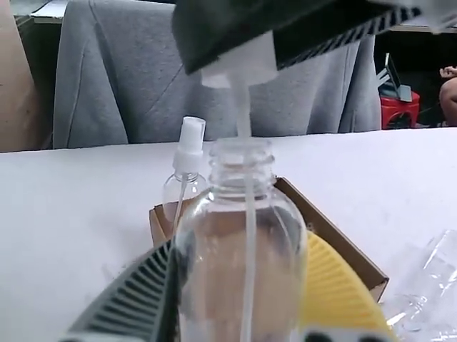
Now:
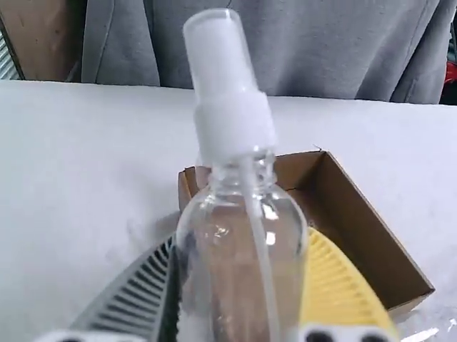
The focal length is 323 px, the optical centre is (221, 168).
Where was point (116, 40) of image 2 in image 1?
[83, 107]
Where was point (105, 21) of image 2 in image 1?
[72, 91]
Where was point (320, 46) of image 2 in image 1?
[267, 92]
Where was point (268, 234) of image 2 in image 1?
moved
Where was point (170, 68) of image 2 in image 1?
[136, 126]
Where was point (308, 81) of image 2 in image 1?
[262, 123]
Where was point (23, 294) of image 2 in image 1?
out of view
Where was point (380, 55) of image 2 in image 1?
[320, 94]
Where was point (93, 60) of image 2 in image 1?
[63, 127]
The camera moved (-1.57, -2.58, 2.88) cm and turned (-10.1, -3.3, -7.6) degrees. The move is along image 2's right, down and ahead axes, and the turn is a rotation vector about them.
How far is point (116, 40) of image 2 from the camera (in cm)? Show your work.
In image 1: (83, 107)
Lens distortion: small
Without the rotation = (83, 107) rotated by (10.1, 3.3, 7.6) degrees = (111, 30)
Shift in y = 30 - 40 = -10 px
Pixels from centre = 30 - 168 = -138 px
Depth = (focal length * move down - pixels from centre * move ahead) / shift = (323 * (-2.58) - (-138) * 2.88) / (-10) = (-833.34 - (-397.44)) / (-10) = -435.9 / (-10) = 43.6 cm
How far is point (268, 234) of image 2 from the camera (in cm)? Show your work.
In image 1: it moved, so can't triangulate
Depth by eye ≈ 8.5 cm
